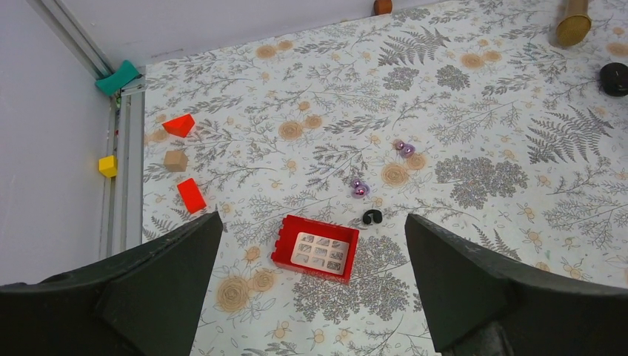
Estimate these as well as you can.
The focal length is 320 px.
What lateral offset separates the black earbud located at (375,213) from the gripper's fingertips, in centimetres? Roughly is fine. Right: 8 cm.
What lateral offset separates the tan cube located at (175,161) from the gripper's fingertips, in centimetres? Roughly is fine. Left: 21 cm.
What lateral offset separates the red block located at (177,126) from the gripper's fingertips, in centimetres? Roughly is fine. Left: 22 cm.
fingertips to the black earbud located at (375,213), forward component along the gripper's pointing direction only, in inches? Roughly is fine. 7 in.
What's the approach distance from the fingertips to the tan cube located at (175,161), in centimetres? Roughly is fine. 25 cm.
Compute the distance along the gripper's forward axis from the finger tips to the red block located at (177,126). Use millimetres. 319 mm.
